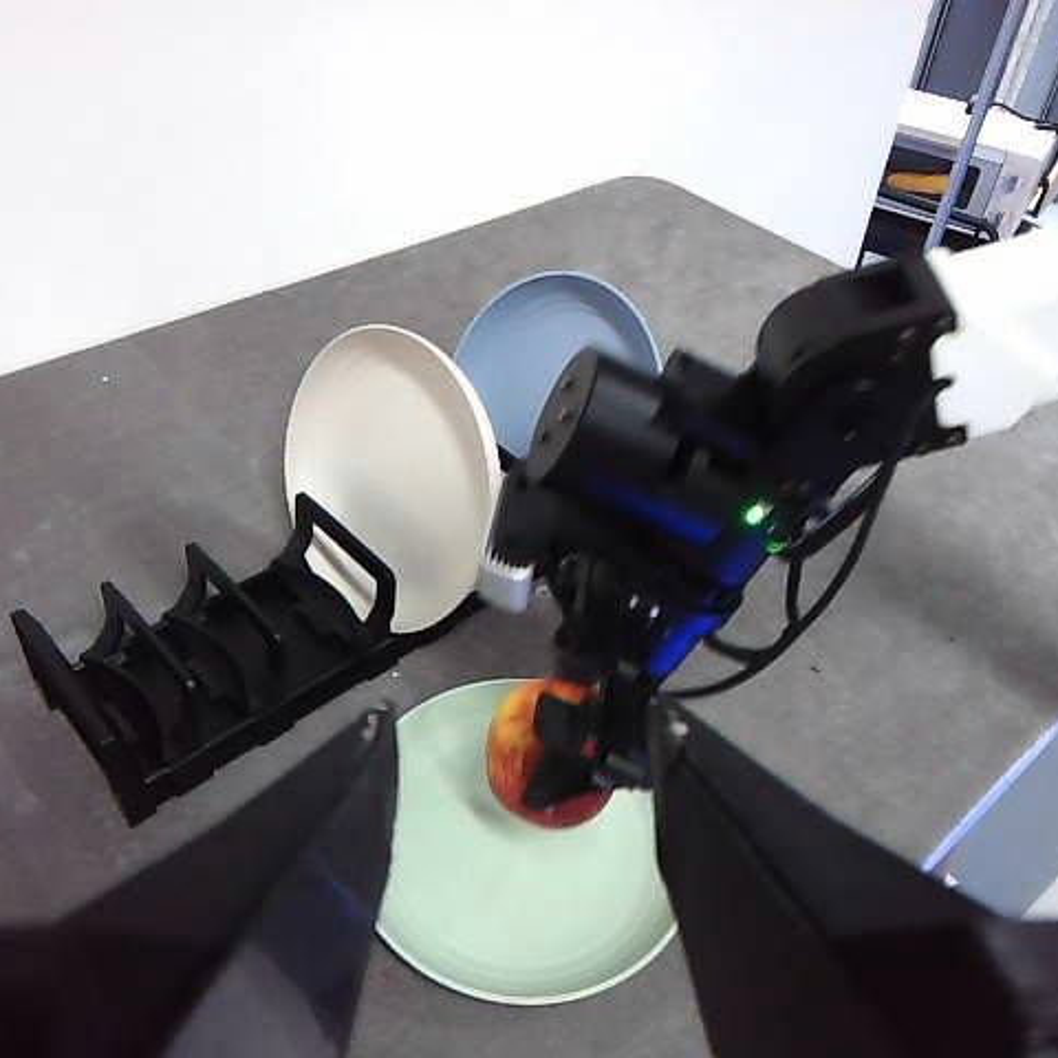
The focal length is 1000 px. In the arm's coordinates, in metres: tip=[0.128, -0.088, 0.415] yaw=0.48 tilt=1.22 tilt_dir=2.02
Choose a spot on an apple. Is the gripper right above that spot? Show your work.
Apple: at (512, 748)
Spot straight below the gripper: below the picture
Offset right in the picture ≈ 0.017 m
Offset up in the picture ≈ 0.241 m
Picture right, in the arm's axes = (cos(yaw), sin(yaw)) = (cos(0.48), sin(0.48)) = (0.887, 0.462)
Picture up, in the arm's axes = (-sin(yaw), cos(yaw)) = (-0.462, 0.887)
Move = offset right × picture right + offset up × picture up = 0.017 × (0.887, 0.462) + 0.241 × (-0.462, 0.887) = (-0.096, 0.222) m
New position = tip + move = (0.128, -0.088) + (-0.096, 0.222) = (0.032, 0.134) m
Distance to move = √((-0.096)² + 0.222²) = 0.242 m
Lined up (within 0.02 m)? 0.242 ≥ 0.02, so no
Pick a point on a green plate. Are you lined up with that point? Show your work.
Green plate: at (499, 904)
Spot straight below the gripper: below the picture
Offset right in the picture ≈ 0.015 m
Offset up in the picture ≈ 0.198 m
Picture right, in the arm's axes = (cos(yaw), sin(yaw)) = (cos(0.48), sin(0.48)) = (0.887, 0.462)
Picture up, in the arm's axes = (-sin(yaw), cos(yaw)) = (-0.462, 0.887)
Move = offset right × picture right + offset up × picture up = 0.015 × (0.887, 0.462) + 0.198 × (-0.462, 0.887) = (-0.078, 0.183) m
New position = tip + move = (0.128, -0.088) + (-0.078, 0.183) = (0.050, 0.095) m
Distance to move = √((-0.078)² + 0.183²) = 0.199 m
Lined up (within 0.02 m)? 0.199 ≥ 0.02, so no
